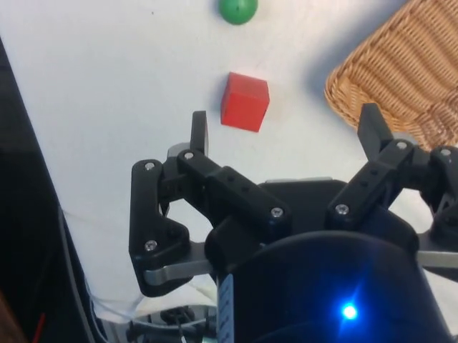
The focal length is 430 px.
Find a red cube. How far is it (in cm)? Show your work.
Location: (245, 99)
Edge pixels: (238, 127), (252, 77)
Size in pixels = √((252 − 238)² + (127 − 77)²) = 52 px
Actual size ≈ 6.6 cm
Distance from the camera = focal length × actual size / size in pixels = 430 × 6.6 / 52 = 54.6 cm
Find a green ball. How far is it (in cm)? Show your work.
Location: (237, 12)
Edge pixels: (220, 12), (255, 12)
Size in pixels = 255 − 220 = 35 px
Actual size ≈ 3.7 cm
Distance from the camera = focal length × actual size / size in pixels = 430 × 3.7 / 35 = 45.5 cm
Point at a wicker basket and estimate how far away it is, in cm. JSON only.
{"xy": [403, 69], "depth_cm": 53.3}
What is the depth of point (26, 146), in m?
1.46
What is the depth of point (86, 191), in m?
0.68
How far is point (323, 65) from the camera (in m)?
0.54
